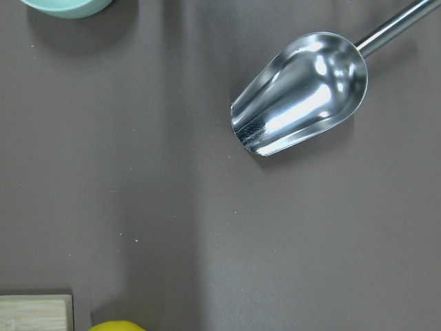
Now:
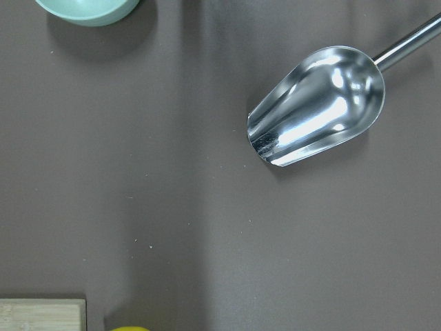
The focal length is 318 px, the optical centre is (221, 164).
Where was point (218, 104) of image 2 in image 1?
[201, 95]
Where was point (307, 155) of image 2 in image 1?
[291, 144]
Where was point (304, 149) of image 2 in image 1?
[288, 138]
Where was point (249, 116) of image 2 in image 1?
[232, 106]
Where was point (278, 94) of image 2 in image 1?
[261, 82]
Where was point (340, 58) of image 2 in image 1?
[322, 44]
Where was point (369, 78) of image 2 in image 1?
[352, 65]
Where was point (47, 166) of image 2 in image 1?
[30, 161]
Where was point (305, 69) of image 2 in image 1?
[288, 56]
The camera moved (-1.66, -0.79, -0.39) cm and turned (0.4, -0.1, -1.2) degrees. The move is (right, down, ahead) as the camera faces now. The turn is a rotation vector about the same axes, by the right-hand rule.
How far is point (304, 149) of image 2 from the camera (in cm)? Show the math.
Same point in image 1: (288, 138)
Lens distortion: small
With the camera's turn undone = (288, 138) rotated by (-0.4, 0.1, 1.2) degrees = (289, 142)
Shift in x = 289 − 304 = -15 px
Pixels from centre = 289 − 221 = 68 px
Depth = (focal length × move right − pixels from centre × move ahead) ÷ shift = (318 × (-1.66) − 68 × (-0.39)) ÷ (-15) = (-527.88 − (-26.52)) ÷ (-15) = -501.36 ÷ (-15) = 33.4 cm
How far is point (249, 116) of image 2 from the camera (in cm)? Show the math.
Same point in image 1: (232, 106)
Lens distortion: small
With the camera's turn undone = (232, 106) rotated by (-0.4, 0.1, 1.2) degrees = (234, 109)
Shift in x = 234 − 249 = -15 px
Pixels from centre = 234 − 221 = 13 px
Depth = (focal length × move right − pixels from centre × move ahead) ÷ shift = (318 × (-1.66) − 13 × (-0.39)) ÷ (-15) = (-527.88 − (-5.07)) ÷ (-15) = -522.81 ÷ (-15) = 34.9 cm
